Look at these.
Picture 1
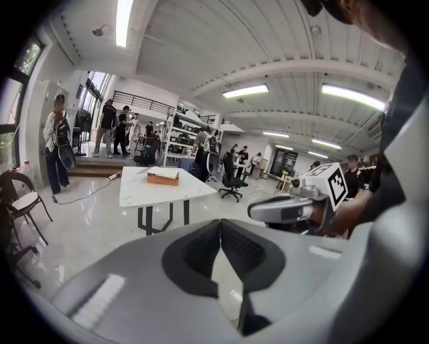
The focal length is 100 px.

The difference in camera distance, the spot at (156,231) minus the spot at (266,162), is -449cm.
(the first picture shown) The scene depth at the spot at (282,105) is 236cm.
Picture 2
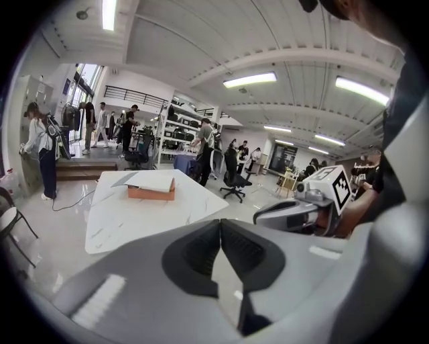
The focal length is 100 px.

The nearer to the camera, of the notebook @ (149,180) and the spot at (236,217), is the notebook @ (149,180).
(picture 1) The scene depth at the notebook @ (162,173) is 70cm.
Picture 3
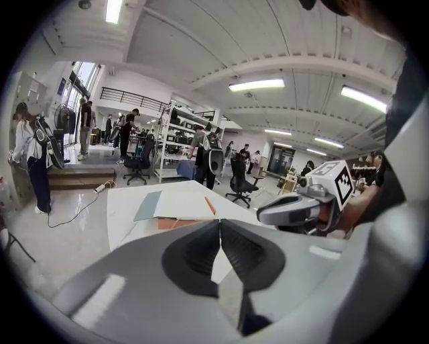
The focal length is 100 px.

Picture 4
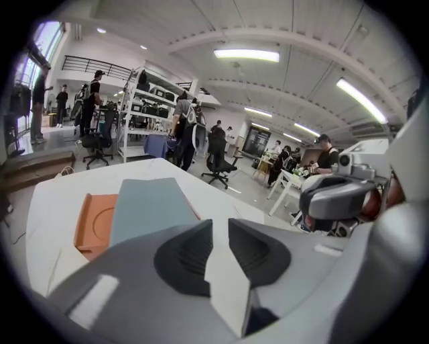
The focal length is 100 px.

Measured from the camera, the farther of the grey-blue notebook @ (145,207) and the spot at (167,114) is the spot at (167,114).
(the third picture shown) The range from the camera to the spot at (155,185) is 67cm.
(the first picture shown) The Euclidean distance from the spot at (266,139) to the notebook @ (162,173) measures 575cm.
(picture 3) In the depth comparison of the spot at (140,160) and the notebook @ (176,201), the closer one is the notebook @ (176,201).
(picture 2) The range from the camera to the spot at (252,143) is 522cm.
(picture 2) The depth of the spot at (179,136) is 264cm.
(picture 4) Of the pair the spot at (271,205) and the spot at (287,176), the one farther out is the spot at (271,205).
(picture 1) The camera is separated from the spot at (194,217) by 153cm.
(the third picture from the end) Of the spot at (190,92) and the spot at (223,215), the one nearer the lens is the spot at (223,215).
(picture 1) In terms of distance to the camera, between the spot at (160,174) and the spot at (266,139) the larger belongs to the spot at (266,139).
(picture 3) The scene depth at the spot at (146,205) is 35cm.
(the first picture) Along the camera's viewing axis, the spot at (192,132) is 303cm out.
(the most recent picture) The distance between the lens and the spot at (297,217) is 149cm.
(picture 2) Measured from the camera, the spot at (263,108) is 297cm away.
